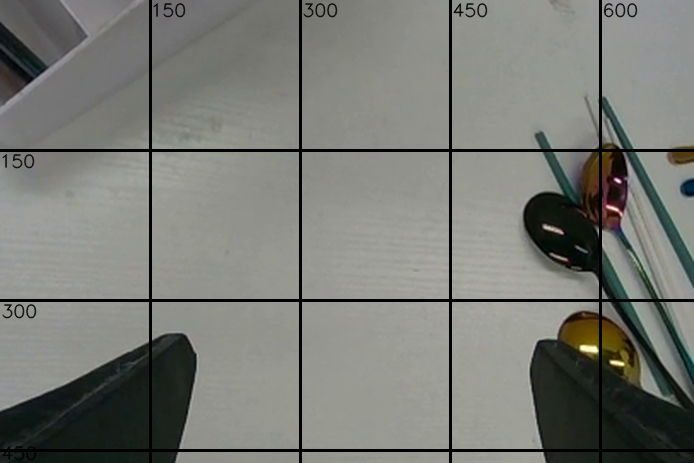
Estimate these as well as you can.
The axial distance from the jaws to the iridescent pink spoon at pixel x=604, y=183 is 8.0 inches.
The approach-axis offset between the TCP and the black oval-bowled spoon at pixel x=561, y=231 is 7.2 inches.
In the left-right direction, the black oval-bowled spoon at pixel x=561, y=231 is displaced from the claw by 4.1 inches right.
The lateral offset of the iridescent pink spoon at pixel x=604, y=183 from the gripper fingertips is 5.1 inches right.
